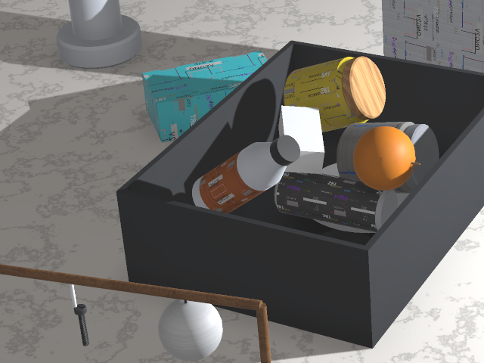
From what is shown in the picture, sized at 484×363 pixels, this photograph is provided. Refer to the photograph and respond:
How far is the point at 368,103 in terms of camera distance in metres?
1.79

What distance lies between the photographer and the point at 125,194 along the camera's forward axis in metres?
1.63

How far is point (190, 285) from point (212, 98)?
0.38 m

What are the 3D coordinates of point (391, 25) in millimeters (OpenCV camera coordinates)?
(197, -206, 2009)

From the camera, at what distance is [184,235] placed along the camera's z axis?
1617mm

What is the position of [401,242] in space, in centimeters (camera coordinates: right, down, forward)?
(16.4, 6.3, 157.0)

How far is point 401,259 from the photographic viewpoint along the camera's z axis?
1580 mm

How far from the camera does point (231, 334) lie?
5.245 ft

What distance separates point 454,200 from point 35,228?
19.70 inches

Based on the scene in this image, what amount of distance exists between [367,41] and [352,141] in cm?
45.5

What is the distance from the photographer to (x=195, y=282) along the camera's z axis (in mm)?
1643

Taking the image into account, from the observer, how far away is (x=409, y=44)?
2004mm

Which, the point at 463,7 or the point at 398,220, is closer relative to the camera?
the point at 398,220

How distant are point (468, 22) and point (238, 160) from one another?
1.506 ft

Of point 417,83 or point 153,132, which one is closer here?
point 417,83

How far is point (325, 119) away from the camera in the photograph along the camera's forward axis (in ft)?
5.91

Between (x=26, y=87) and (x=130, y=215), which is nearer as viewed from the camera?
(x=130, y=215)

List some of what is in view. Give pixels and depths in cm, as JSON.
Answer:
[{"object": "can", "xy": [334, 200], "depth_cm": 169.8}, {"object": "bolt", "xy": [81, 312], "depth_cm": 136.5}]
